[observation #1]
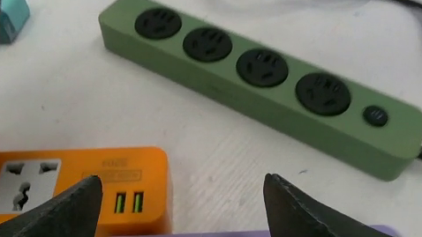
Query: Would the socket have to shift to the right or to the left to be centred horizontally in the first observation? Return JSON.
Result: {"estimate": "right"}
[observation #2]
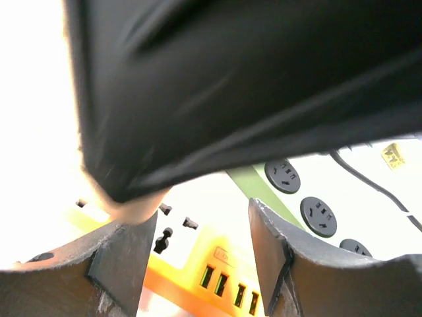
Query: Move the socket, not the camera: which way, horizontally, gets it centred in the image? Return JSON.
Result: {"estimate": "left"}
